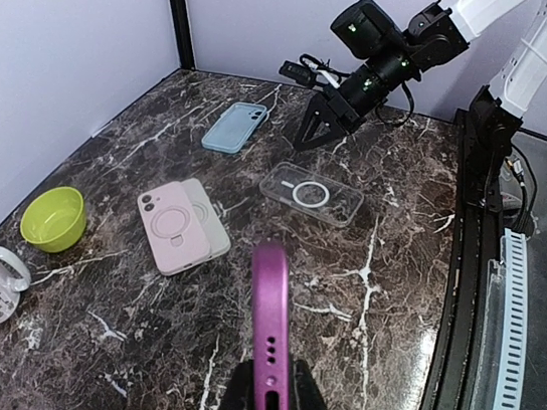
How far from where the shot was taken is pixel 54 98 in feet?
1.87

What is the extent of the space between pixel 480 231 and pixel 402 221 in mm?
131

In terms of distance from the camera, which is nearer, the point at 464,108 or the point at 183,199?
the point at 183,199

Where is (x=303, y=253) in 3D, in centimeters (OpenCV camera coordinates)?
(3.9, 6.4, 45.2)

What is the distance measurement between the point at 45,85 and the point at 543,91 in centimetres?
103.0

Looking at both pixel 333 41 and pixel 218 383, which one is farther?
pixel 333 41

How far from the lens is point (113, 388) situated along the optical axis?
1.073 ft

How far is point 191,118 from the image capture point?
68.2 cm

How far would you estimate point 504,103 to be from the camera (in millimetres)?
409

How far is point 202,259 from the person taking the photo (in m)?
0.43

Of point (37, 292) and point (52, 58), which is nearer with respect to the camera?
point (37, 292)

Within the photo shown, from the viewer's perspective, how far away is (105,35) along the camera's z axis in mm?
628

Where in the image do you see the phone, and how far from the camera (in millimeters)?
[270, 312], 68 millimeters

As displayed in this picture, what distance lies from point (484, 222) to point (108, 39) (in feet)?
2.67

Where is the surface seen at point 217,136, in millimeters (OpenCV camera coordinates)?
(-103, -127, 624)

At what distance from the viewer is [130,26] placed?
2.247ft

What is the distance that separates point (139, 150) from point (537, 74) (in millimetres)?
684

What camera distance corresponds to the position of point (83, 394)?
318 millimetres
